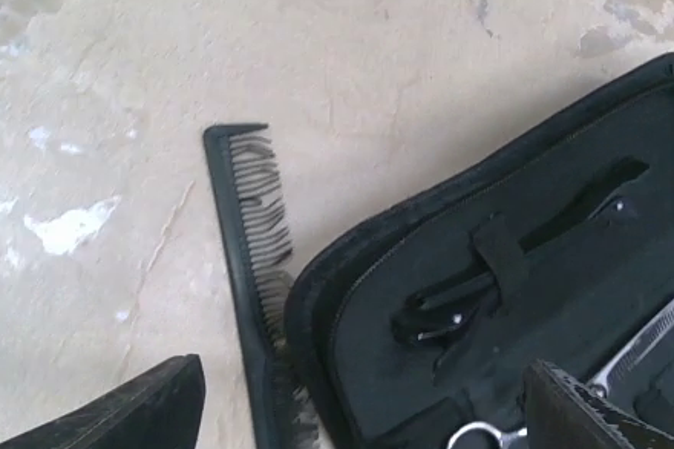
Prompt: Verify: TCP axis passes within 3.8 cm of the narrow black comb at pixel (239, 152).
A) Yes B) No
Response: B

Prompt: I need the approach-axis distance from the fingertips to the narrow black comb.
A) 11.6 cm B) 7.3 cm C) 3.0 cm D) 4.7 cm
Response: A

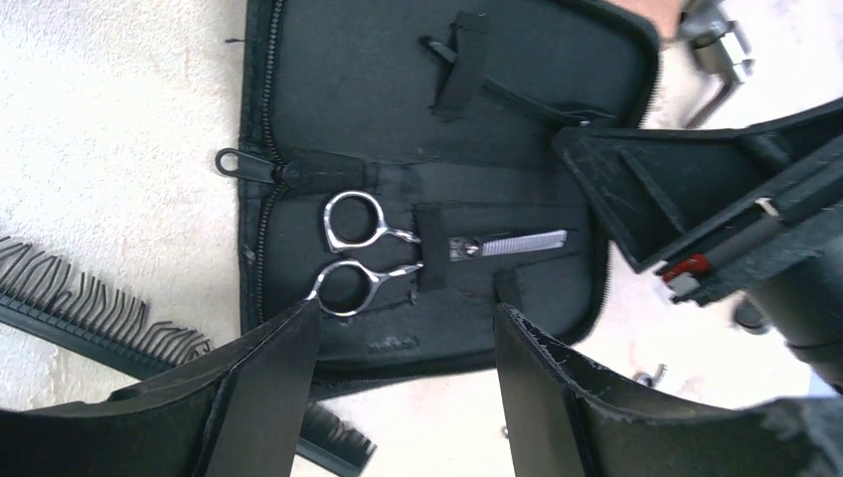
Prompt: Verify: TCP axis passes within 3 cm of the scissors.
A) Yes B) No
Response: B

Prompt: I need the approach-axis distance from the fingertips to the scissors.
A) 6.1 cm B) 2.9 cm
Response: A

